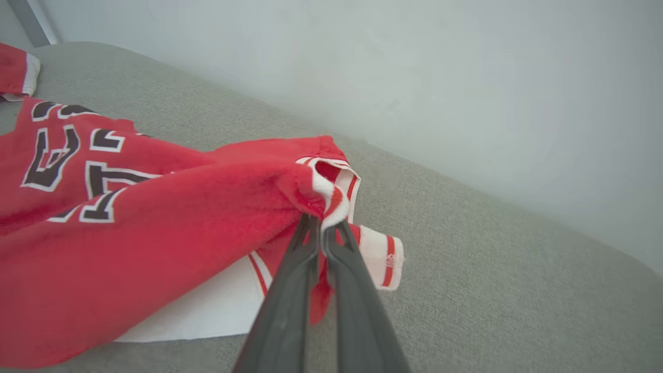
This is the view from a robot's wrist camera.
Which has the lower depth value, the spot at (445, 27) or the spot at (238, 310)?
The closer one is the spot at (238, 310).

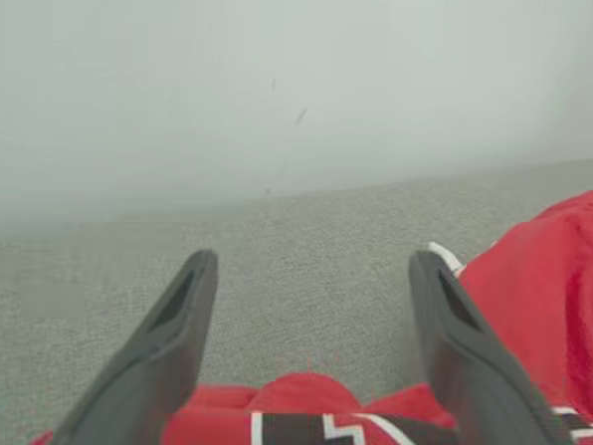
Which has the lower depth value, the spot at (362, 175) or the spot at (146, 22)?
The closer one is the spot at (146, 22).

